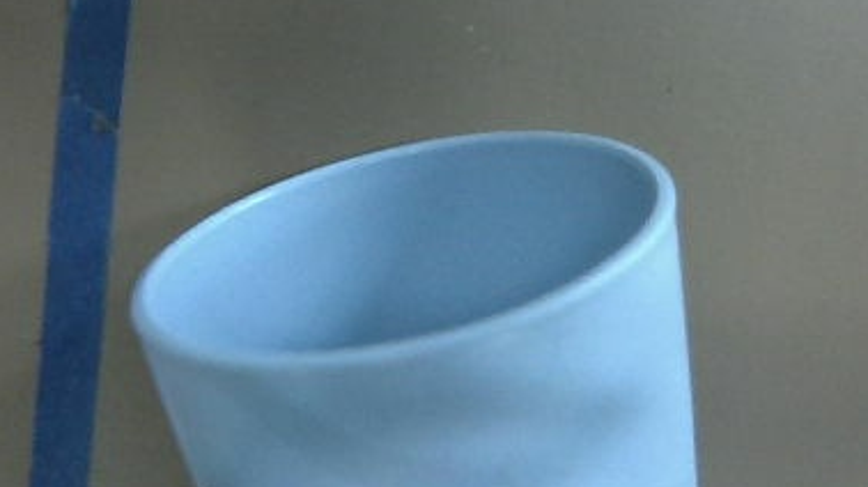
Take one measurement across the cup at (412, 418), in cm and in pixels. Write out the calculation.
Physical span ≈ 7.5 cm
Edge pixels: (175, 433), (691, 402)
Span in the image = √((691 − 175)² + (433 − 402)²) = 517 px
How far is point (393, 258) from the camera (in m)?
0.187
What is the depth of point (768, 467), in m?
0.227
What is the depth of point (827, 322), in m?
0.226
